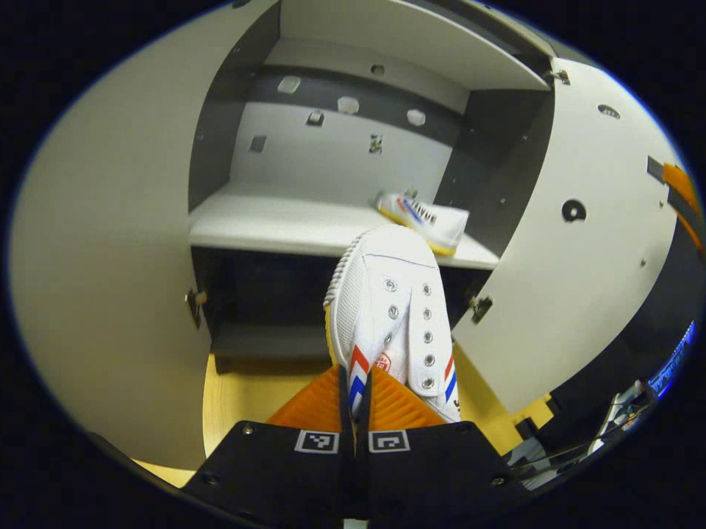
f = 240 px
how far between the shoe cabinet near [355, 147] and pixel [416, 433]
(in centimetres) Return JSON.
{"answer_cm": 52.5}
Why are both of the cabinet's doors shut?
They aren't shut; the cabinet's doors are open, showing the shelf inside.
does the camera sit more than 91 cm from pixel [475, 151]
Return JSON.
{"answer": false}
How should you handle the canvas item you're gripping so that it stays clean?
Hold it gently but firmly, and keep its white fabric away from anything dirty or greasy.
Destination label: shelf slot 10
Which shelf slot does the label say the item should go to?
The label says it should go to shelf slot 10.
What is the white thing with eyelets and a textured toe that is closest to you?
A white sneaker
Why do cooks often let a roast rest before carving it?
Resting helps the meat hold on to its juices, so less runs out when it is cut.
